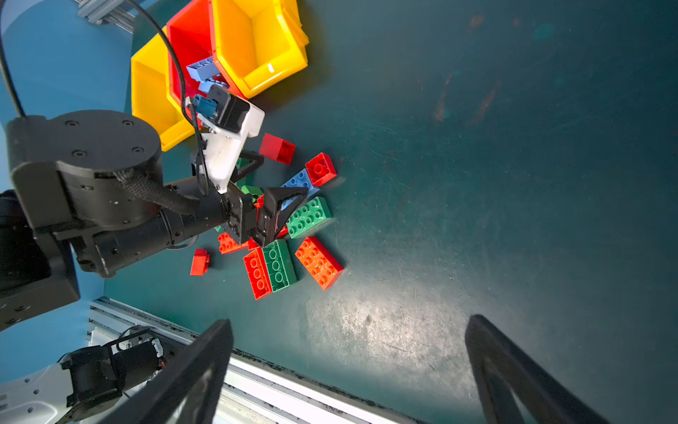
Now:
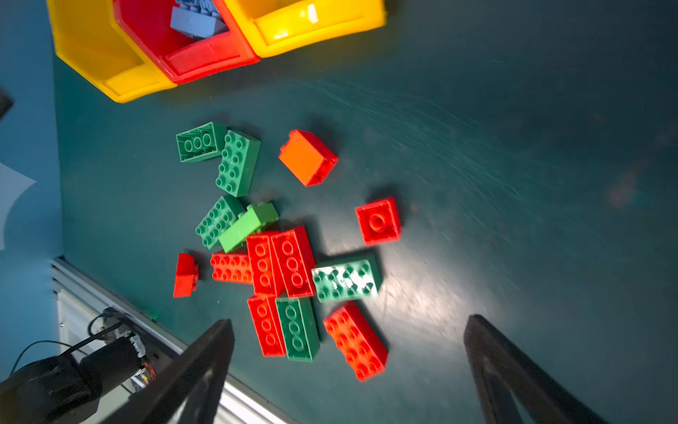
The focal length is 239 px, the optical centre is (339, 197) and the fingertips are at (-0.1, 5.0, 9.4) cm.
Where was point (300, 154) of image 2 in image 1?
[269, 143]
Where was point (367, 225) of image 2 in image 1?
[313, 172]
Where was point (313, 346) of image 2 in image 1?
[290, 276]
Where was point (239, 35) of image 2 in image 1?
[235, 87]
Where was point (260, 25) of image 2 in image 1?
[245, 80]
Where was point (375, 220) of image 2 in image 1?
[317, 167]
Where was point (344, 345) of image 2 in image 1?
[310, 264]
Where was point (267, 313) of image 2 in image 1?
[257, 264]
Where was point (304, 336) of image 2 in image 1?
[283, 270]
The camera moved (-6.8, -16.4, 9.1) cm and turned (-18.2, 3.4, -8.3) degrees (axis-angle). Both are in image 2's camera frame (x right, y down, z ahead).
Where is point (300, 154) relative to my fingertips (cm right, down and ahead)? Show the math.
In image 1: (269, 143)
Lens distortion: small
Corrected for the turn = (269, 143) rotated by (18.2, -3.4, 8.3) degrees = (258, 39)
Disparity in y = 39 - 154 = -115 px
Pixels from centre = 39 - 197 = -158 px
Depth = (focal length * move down - pixels from centre * move ahead) / disparity = (239 * (-16.4) - (-158) * 9.1) / (-115) = (-3919.6 - (-1437.8)) / (-115) = -2481.8 / (-115) = 21.6 cm
Right of the camera: about -3.5 cm
Down from the camera: about -3.7 cm
Offset = (right, down, depth) - fingertips = (-3.5, -3.7, 21.6) - (-0.1, 5.0, 9.4) = (-3.4, -8.7, 12.2) cm
Between the fingers? no
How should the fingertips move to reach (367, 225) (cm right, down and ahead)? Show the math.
In image 1: (313, 172)
Lens distortion: small
Corrected for the turn = (313, 172) rotated by (18.2, -3.4, 8.3) degrees = (306, 84)
Disparity in y = 84 - 225 = -141 px
Pixels from centre = 84 - 197 = -113 px
Depth = (focal length * move down - pixels from centre * move ahead) / disparity = (239 * (-16.4) - (-113) * 9.1) / (-141) = (-3919.6 - (-1028.3)) / (-141) = -2891.3 / (-141) = 20.5 cm
Right of the camera = (x - centre x) * depth / focal length = (367 - 339) * 20.5 / 239 = 2.4 cm
Down from the camera = (y - centre y) * depth / focal length = (225 - 197) * 20.5 / 239 = 2.4 cm
Offset = (right, down, depth) - fingertips = (2.4, 2.4, 20.5) - (-0.1, 5.0, 9.4) = (2.5, -2.6, 11.1) cm
Between the fingers? no
